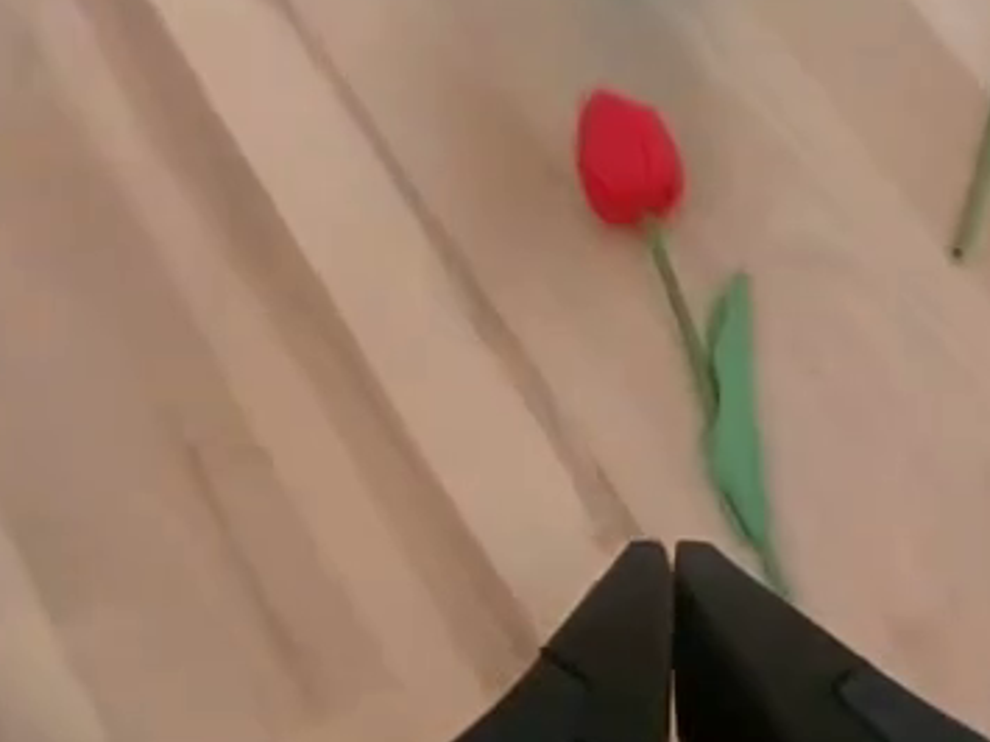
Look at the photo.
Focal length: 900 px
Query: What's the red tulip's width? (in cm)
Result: 3.3 centimeters.
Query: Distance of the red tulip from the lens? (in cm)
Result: 28.9 centimeters.
